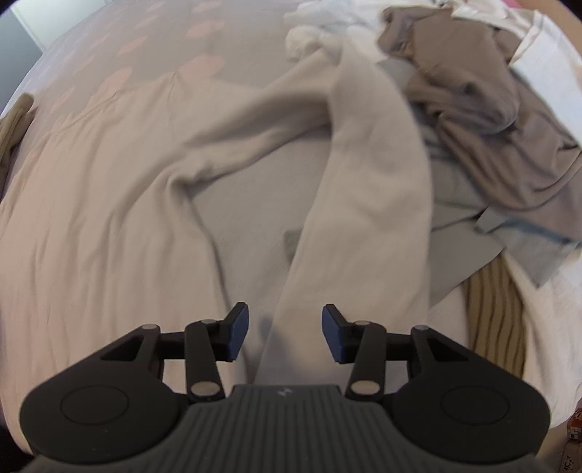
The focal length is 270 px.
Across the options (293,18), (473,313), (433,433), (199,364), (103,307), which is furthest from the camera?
(293,18)

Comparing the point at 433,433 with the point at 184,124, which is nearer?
the point at 433,433

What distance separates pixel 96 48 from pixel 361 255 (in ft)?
2.644

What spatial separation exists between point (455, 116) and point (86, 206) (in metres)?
0.362

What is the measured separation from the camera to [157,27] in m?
0.401

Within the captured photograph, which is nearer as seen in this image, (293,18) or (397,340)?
(397,340)

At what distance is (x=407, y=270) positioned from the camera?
0.169 metres

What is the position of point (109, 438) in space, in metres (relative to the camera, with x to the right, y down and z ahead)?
(-0.035, 0.038, 0.035)

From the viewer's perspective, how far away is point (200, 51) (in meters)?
0.323

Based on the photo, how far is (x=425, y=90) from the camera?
17.5cm

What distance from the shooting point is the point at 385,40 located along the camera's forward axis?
215mm

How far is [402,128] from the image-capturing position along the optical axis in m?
0.173

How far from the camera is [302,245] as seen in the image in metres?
0.193

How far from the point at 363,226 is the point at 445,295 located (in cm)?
8.1

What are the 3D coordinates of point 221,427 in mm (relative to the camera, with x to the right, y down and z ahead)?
(-13, 36, 44)

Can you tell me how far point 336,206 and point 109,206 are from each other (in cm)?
22.2

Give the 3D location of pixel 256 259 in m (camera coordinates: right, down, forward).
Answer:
(-0.022, 0.010, 0.208)

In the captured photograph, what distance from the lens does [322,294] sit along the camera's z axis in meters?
0.183

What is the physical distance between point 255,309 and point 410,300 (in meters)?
0.109

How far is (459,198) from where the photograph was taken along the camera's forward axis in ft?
0.603

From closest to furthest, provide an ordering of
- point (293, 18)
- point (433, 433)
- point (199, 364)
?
point (433, 433) → point (199, 364) → point (293, 18)

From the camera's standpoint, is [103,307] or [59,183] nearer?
[103,307]

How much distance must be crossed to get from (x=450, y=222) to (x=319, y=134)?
13.9 centimetres
